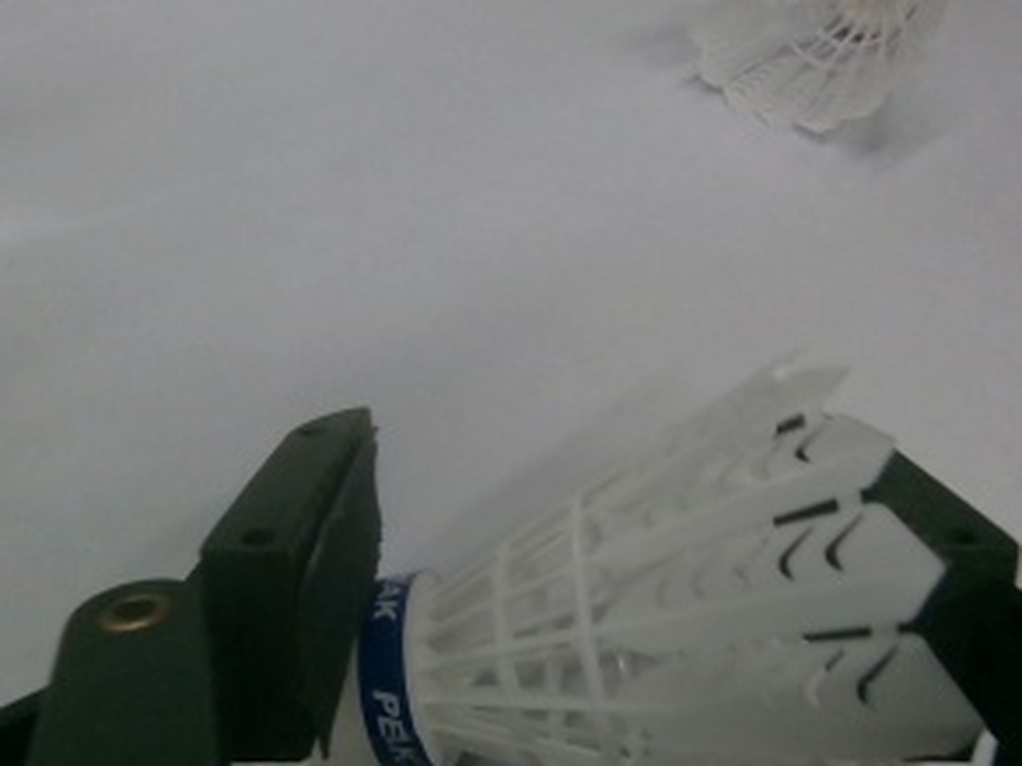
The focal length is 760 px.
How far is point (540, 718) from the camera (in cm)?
7.7
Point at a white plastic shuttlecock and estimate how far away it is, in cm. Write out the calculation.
Pixel: (803, 57)
Edges: (701, 66), (904, 66)
Apparent size = 904 - 701 = 203 px
True size ≈ 6.3 cm
Distance = focal length · true size / apparent size = 760 · 6.3 / 203 = 23.6 cm
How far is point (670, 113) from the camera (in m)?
0.214
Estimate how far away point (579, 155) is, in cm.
20.2
